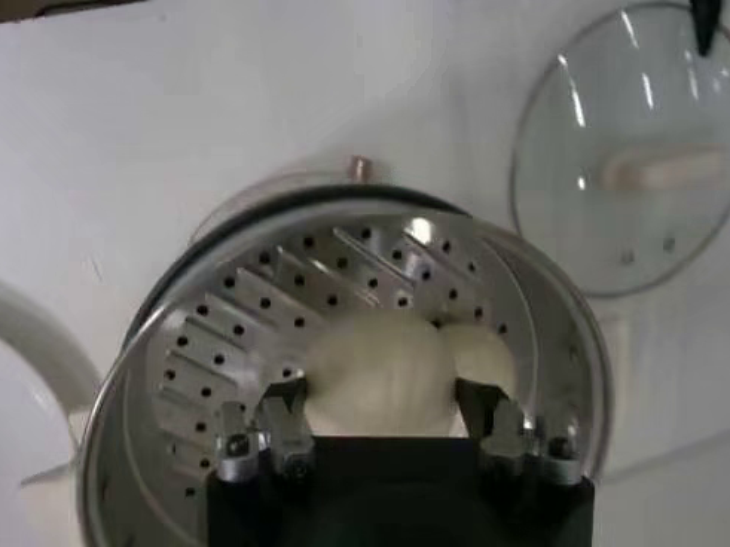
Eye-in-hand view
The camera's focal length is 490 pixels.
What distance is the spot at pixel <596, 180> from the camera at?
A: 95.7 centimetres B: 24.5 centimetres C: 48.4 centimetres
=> C
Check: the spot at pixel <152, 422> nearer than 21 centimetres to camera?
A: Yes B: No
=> B
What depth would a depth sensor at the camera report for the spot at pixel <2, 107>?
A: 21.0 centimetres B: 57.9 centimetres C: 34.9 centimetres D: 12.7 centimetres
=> C
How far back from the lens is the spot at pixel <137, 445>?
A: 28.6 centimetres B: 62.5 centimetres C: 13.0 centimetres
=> A
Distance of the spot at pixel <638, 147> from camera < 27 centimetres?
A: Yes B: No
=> B
